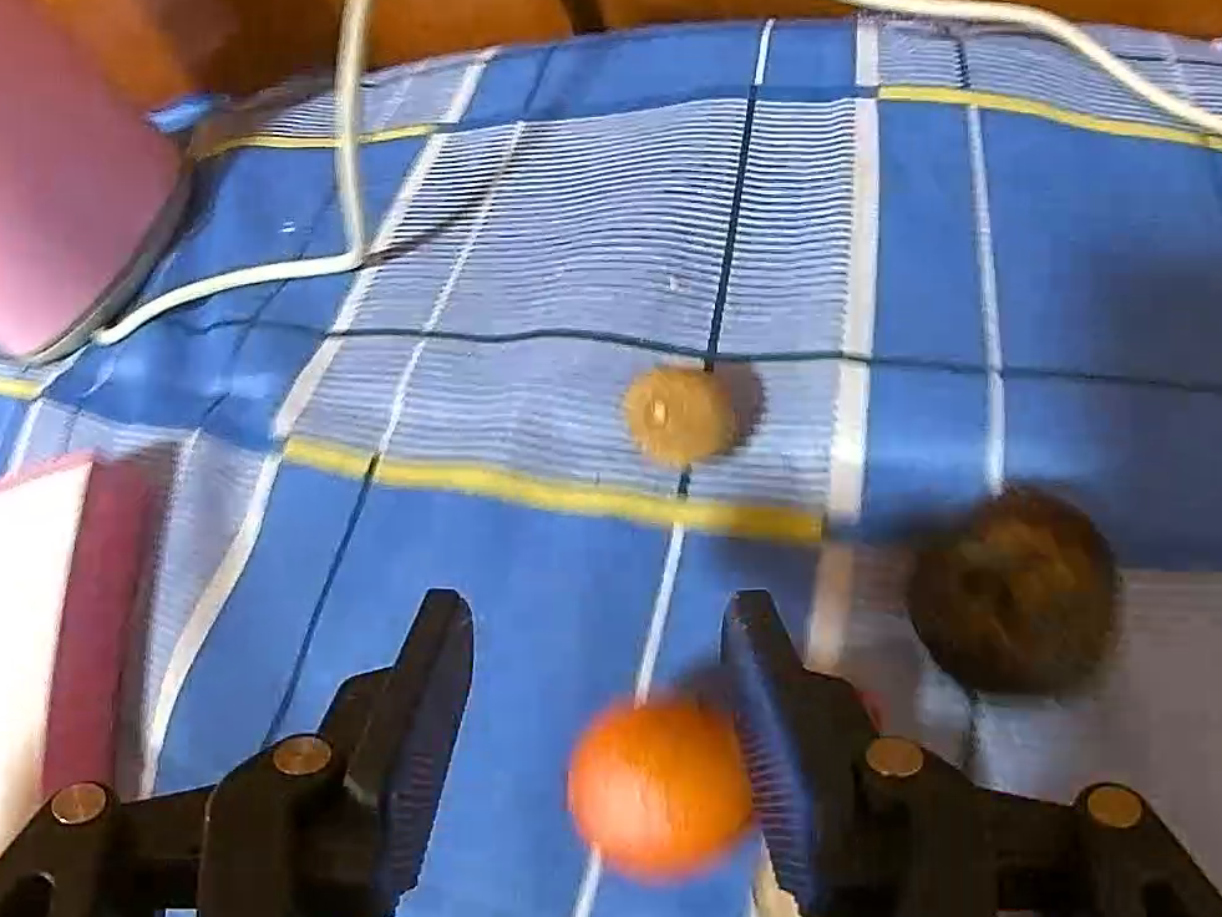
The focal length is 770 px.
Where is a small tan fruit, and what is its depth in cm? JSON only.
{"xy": [677, 415], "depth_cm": 18.0}
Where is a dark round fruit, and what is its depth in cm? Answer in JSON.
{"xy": [1010, 607], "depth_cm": 13.1}
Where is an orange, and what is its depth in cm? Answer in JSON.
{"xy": [655, 788], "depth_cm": 12.1}
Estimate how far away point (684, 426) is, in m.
0.18
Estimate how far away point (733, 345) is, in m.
0.20
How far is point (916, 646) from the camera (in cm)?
15.2
